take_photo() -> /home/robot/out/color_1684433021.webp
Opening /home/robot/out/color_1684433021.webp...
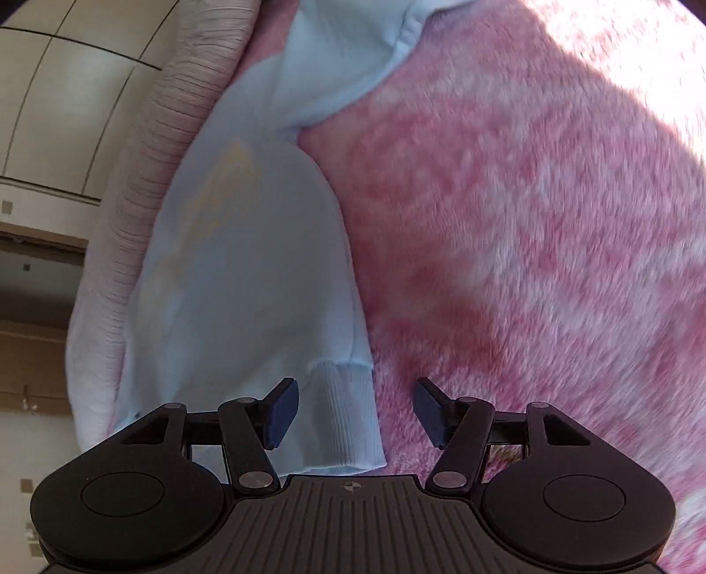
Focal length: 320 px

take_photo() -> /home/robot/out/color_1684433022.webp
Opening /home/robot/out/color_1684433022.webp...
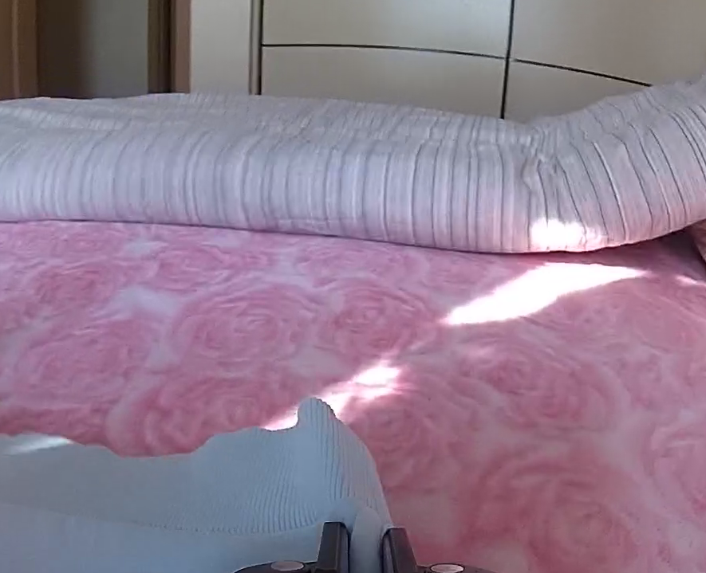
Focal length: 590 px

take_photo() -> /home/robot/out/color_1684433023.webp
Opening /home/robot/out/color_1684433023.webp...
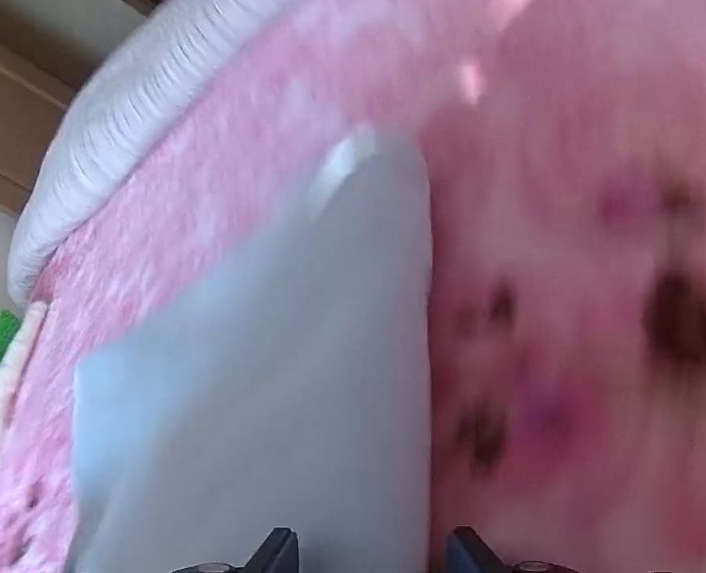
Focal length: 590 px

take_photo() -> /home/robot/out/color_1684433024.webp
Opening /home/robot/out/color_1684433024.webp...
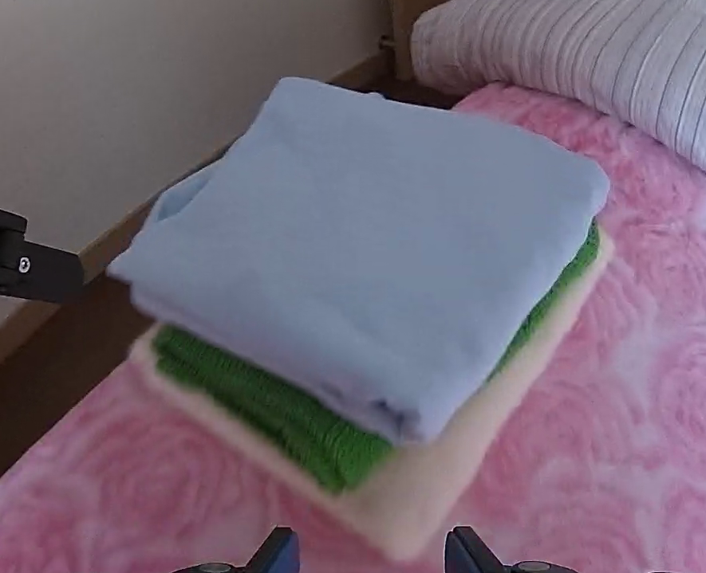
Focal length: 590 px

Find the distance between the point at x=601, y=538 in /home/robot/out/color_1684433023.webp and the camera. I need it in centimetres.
The camera is 15.1 cm from the point at x=601, y=538 in /home/robot/out/color_1684433023.webp.
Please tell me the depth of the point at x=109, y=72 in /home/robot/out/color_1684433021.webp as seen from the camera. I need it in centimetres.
Close to 105.1 cm.
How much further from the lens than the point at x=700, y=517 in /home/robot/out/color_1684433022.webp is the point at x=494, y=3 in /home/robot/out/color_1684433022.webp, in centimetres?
By about 157.5 cm.
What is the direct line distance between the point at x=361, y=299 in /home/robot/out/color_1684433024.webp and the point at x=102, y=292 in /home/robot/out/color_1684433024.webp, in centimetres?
roughly 123.2 cm
